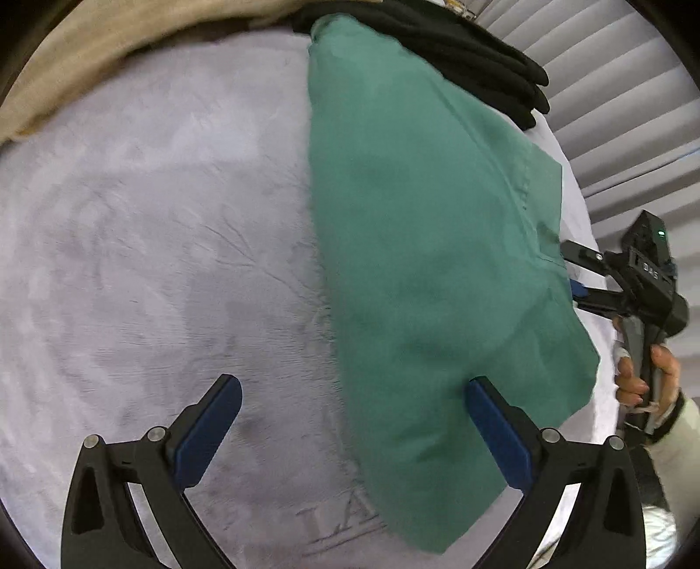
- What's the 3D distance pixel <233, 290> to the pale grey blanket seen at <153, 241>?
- roughly 0.050 m
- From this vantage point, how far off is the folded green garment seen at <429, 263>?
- 0.123 m.
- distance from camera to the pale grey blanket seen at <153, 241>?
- 0.104 m.
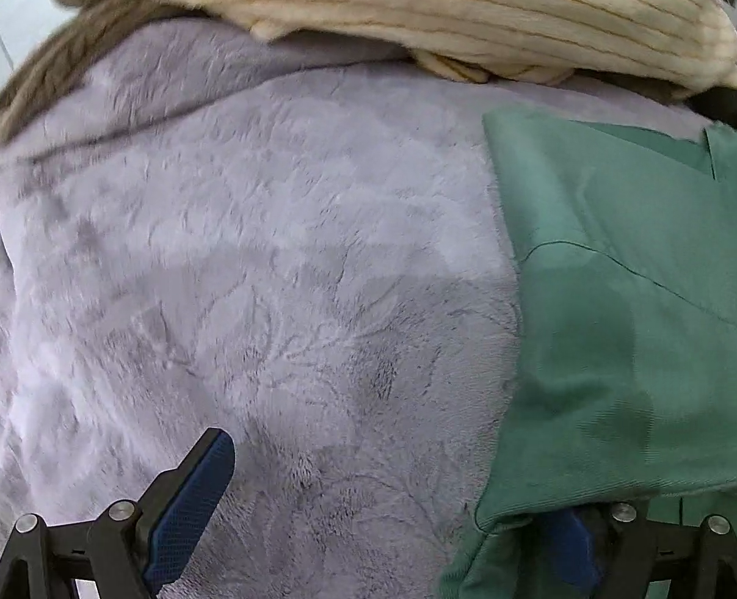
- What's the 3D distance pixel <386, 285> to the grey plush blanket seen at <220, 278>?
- roughly 0.070 m
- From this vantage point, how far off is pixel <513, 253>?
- 0.153 m.
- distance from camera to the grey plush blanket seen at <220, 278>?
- 0.151 m.
